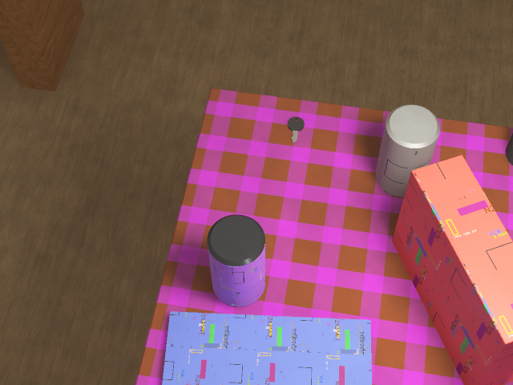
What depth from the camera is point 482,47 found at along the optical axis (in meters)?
2.433

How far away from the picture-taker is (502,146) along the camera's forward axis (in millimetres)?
1148

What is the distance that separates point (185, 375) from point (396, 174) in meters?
0.362

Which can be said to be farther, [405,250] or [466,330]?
[405,250]

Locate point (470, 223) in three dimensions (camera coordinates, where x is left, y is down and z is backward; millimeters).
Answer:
(-228, 33, -894)

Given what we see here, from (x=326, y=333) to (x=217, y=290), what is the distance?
14.0 centimetres

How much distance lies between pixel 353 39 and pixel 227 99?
52.72 inches

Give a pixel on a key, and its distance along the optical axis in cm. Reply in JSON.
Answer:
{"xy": [295, 127], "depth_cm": 116.4}

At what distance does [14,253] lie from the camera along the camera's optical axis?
2098 millimetres

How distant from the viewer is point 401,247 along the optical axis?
1041 millimetres

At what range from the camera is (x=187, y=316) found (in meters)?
1.011

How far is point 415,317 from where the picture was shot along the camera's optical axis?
1.019 metres

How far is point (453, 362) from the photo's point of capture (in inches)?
38.83

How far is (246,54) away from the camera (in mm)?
2429

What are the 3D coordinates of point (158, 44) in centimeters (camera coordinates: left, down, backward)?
(28.8, -43.4, -245.1)

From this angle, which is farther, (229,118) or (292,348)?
(229,118)

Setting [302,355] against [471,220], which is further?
[302,355]

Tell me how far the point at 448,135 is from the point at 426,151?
6.09 inches
